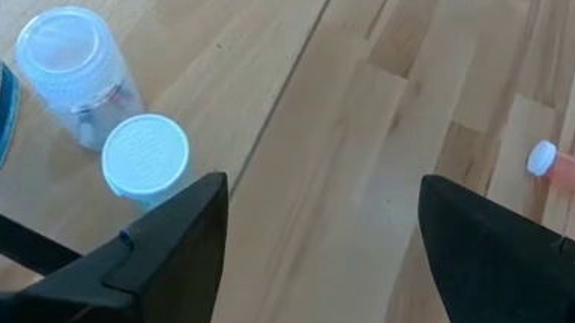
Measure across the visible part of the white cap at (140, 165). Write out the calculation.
Real size ≈ 2.7 cm
Endpoints: (115, 191), (179, 127)
Size in the image = √((179 - 115)² + (191 - 127)²) = 91 px
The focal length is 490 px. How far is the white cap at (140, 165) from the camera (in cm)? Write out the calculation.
Depth = focal length · real size / size in the image = 490 · 2.7 / 91 = 14.5 cm
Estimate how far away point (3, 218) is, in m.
0.162
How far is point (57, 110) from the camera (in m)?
0.176
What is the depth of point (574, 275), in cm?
6.3
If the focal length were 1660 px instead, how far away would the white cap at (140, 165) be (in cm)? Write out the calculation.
Depth = focal length · real size / size in the image = 1660 · 2.7 / 91 = 49.3 cm
